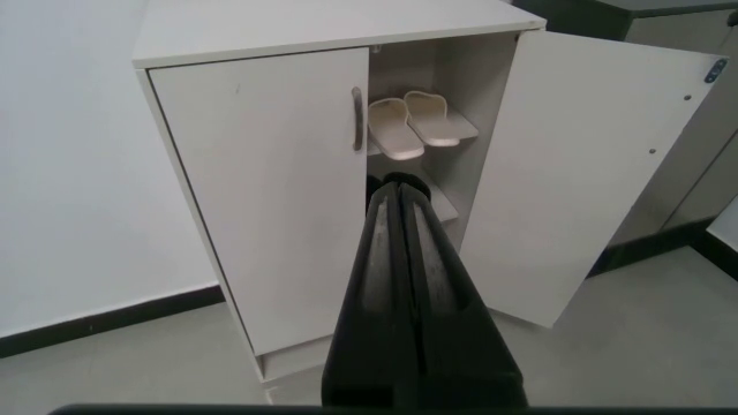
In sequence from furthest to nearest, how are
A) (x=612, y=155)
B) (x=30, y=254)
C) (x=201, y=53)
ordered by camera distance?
(x=30, y=254)
(x=612, y=155)
(x=201, y=53)

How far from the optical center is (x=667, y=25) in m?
0.62

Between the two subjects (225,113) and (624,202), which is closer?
(225,113)

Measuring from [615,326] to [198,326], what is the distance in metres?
1.22

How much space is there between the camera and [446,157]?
87.2cm

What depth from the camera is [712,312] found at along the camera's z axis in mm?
1196

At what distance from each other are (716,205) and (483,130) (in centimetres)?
111.5

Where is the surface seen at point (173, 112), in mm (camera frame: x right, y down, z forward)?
(-223, -115, 436)

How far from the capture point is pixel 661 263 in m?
1.30

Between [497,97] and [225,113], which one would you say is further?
[497,97]

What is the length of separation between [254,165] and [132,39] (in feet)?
1.11

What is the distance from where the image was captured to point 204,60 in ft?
1.35

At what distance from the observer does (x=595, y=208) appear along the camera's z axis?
686 millimetres

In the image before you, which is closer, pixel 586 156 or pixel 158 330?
pixel 586 156

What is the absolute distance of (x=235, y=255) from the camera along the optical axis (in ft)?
2.02

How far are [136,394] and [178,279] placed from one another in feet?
0.94

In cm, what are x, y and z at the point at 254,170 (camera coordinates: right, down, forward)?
(-15.5, -5.9, 52.5)

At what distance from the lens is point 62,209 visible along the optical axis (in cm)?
78.5

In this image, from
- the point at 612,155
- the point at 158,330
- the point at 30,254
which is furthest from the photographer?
the point at 158,330

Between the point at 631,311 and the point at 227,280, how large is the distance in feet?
3.97

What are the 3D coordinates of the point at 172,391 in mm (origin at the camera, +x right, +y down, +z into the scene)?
(-482, 445, 937)

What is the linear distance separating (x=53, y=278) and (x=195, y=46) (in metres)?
0.80

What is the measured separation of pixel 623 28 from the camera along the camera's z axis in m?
0.60
